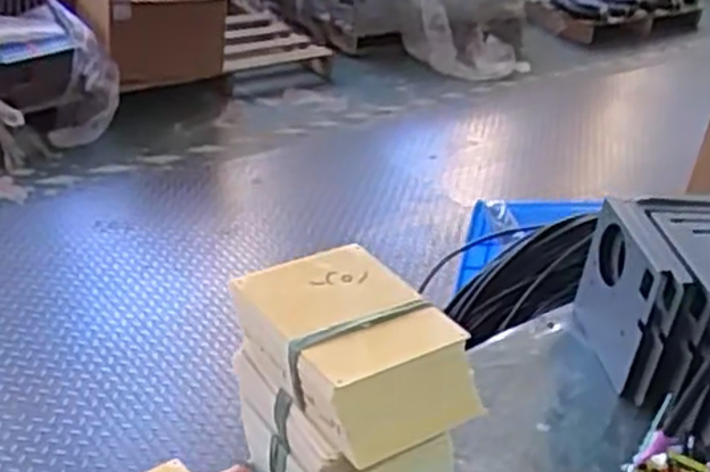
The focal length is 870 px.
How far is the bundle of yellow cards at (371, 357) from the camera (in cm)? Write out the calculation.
Edges: (299, 258), (423, 444)
True size ≈ 17.6 cm
Apparent size = √((423 - 299)² + (444 - 258)²) = 224 px
Distance from the camera = focal length · true size / apparent size = 870 · 17.6 / 224 = 68.4 cm
